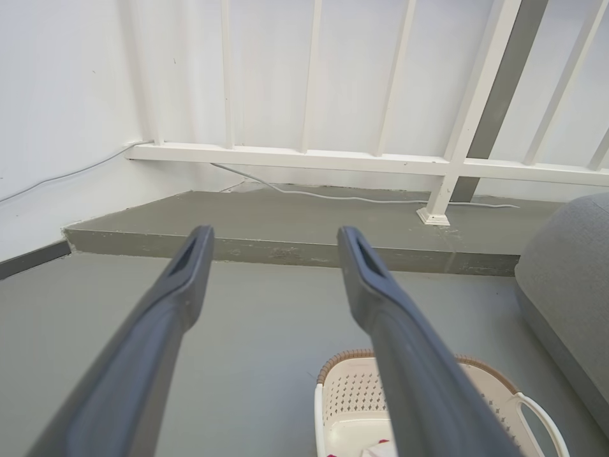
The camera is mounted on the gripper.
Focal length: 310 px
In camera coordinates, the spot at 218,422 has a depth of 501 mm.
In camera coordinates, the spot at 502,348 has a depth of 696 mm.
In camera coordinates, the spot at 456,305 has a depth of 779 mm.
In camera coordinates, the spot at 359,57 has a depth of 899 mm.
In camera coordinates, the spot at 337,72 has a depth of 920 mm.
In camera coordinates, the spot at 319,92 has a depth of 944 mm.
